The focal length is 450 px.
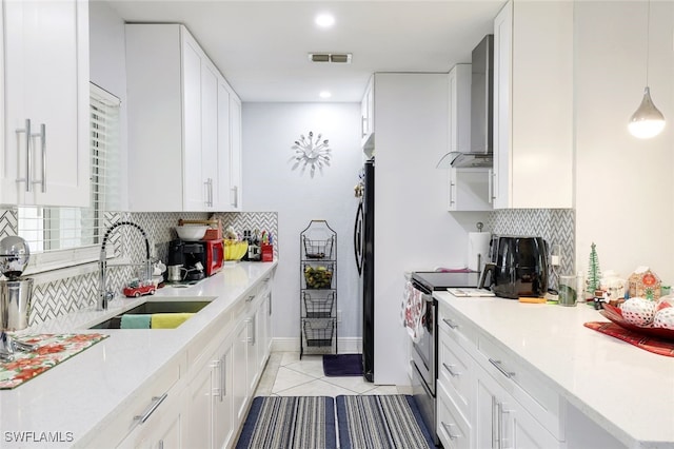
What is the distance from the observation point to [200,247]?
131 inches

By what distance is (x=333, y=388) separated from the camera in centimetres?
363

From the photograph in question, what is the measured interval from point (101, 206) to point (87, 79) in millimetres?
1076

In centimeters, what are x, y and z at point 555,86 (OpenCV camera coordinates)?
(115, -72, 238)

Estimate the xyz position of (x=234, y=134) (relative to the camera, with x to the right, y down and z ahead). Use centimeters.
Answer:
(-94, -82, 414)

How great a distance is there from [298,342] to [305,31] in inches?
119

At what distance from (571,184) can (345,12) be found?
153 centimetres

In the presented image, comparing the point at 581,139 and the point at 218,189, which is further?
the point at 218,189

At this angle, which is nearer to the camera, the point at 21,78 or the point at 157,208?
the point at 21,78

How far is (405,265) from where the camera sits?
3684 millimetres

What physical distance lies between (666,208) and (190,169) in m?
2.62

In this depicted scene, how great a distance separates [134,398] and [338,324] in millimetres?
3532

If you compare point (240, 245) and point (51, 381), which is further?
point (240, 245)

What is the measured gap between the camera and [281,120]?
15.1ft

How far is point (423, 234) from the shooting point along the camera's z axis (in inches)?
145

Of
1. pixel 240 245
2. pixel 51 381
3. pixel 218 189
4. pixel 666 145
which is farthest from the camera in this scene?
pixel 240 245

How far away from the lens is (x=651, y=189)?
2.28 m

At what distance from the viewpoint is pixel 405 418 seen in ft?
10.2

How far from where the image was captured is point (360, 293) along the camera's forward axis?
4.48 m

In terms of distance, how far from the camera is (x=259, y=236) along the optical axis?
4.58 m

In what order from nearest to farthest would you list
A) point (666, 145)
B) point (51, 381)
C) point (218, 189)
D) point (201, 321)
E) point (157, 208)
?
point (51, 381), point (201, 321), point (666, 145), point (157, 208), point (218, 189)

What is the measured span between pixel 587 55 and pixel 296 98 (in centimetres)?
269

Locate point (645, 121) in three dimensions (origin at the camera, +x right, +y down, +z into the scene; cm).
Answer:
(131, -44, 192)
